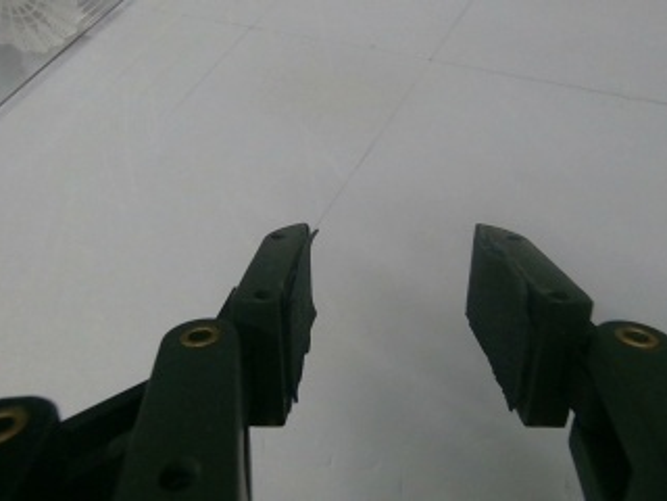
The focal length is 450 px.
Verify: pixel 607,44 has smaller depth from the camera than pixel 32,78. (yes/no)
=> yes
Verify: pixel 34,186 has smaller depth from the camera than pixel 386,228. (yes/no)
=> no
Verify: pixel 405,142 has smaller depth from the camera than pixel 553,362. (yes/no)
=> no
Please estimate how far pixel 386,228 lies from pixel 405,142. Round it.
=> 0.04 metres
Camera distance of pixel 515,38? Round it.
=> 0.21 metres
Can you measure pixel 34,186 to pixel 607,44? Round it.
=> 0.29 metres
